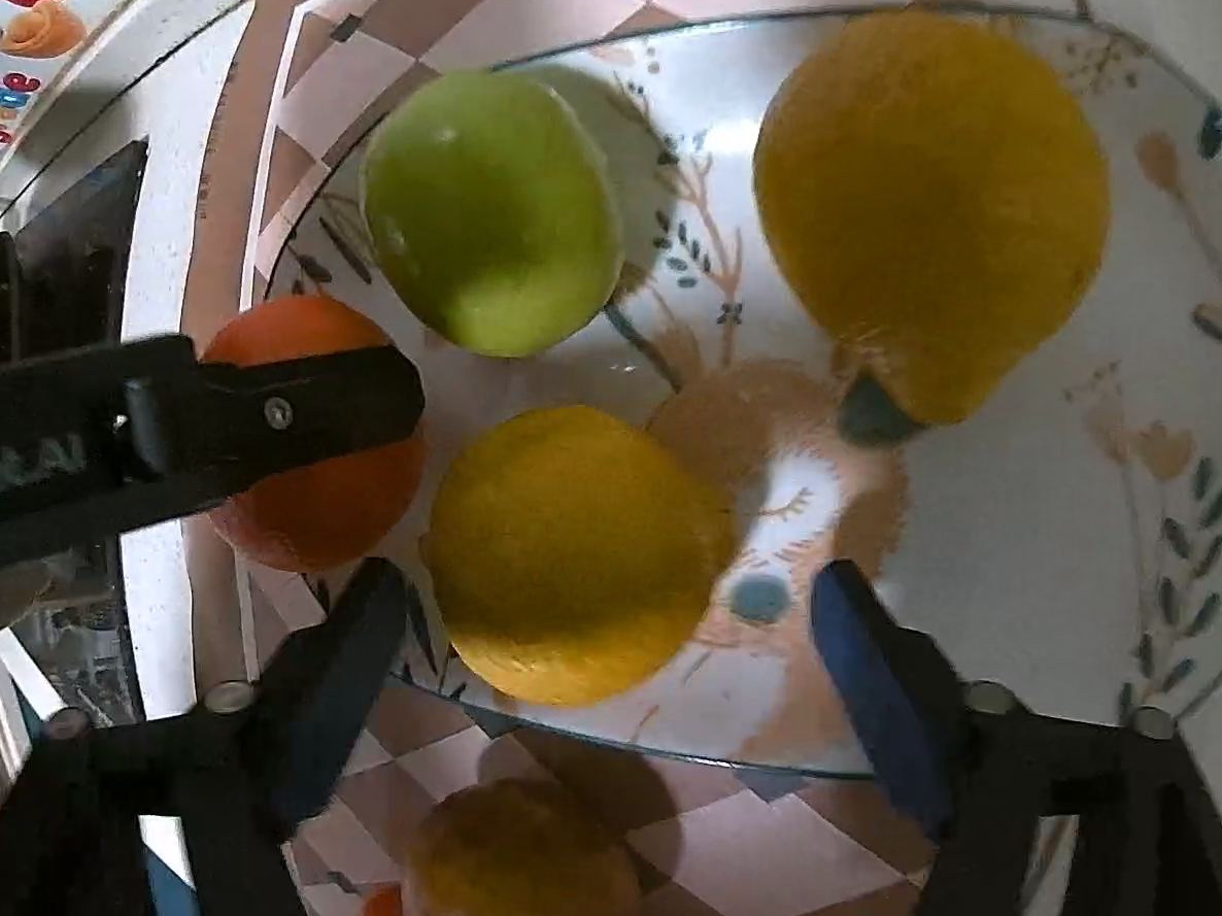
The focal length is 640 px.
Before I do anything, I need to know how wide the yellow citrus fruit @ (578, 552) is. 5.2 centimetres
